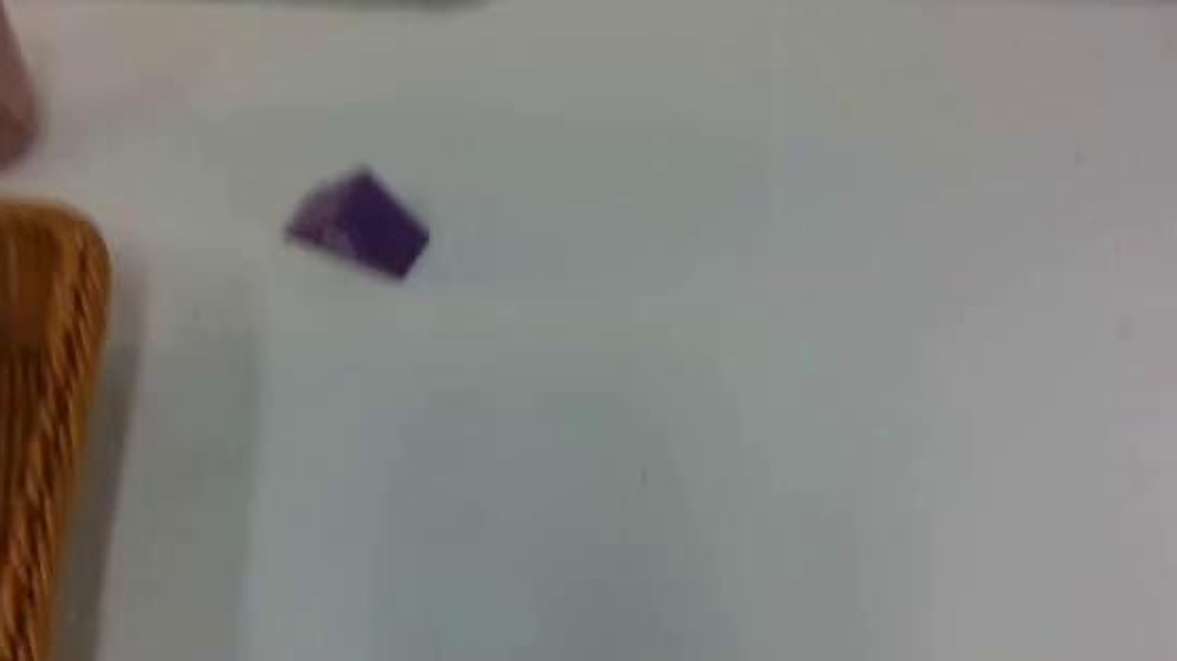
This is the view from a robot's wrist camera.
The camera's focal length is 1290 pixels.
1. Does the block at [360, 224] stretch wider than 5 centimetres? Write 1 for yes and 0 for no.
0
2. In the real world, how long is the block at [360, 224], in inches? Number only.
2.2
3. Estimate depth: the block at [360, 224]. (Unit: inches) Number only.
21.0
